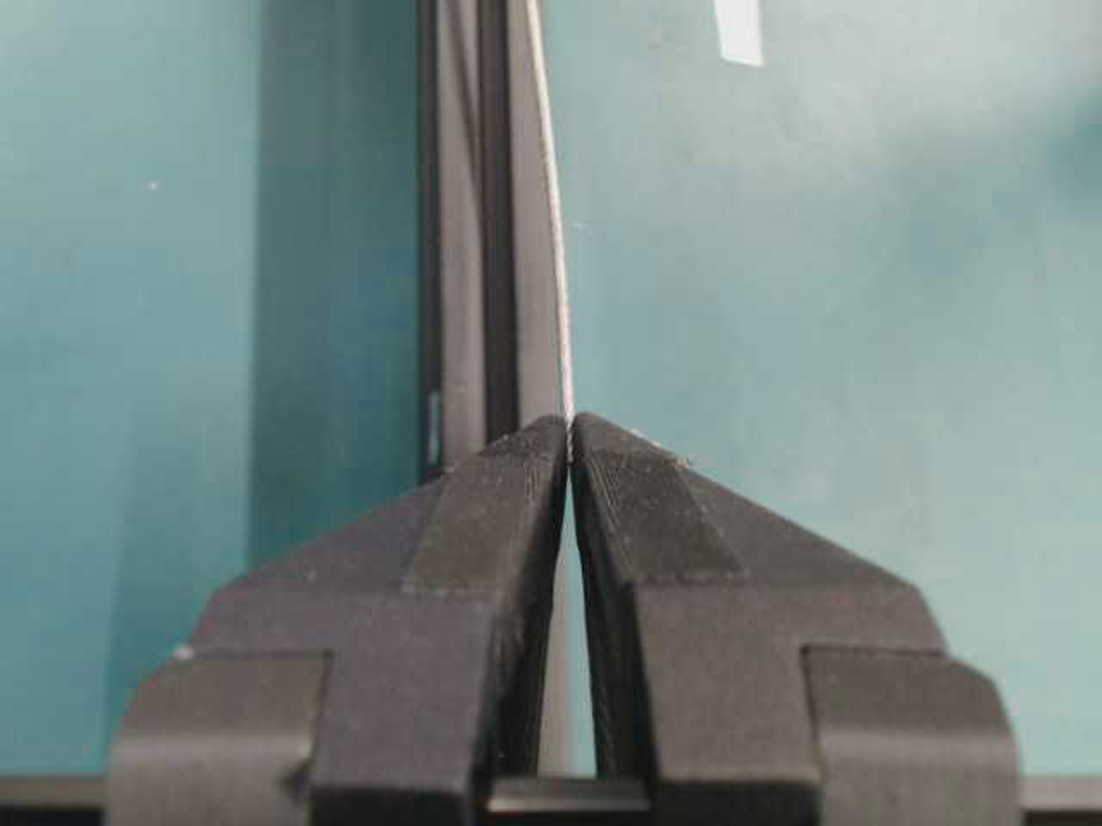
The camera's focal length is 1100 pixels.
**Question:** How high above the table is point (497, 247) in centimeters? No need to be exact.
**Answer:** 3 cm.

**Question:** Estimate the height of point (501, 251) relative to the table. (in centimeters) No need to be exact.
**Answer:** 3 cm.

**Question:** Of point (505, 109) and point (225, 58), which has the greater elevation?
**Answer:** Point (505, 109).

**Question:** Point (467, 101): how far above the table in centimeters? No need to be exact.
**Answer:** 4 cm.

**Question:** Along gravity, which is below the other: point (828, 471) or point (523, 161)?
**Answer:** Point (828, 471).

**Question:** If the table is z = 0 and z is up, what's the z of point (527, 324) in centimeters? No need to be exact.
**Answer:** 4 cm.

